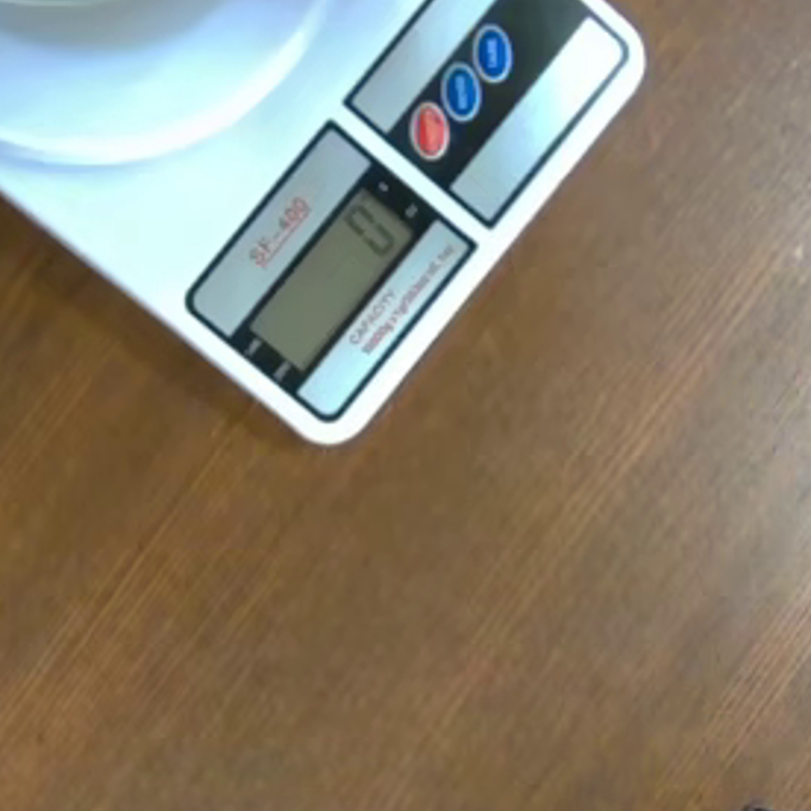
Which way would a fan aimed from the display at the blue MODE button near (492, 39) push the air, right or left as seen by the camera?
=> Right
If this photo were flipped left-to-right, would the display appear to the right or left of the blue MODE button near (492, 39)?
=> Right
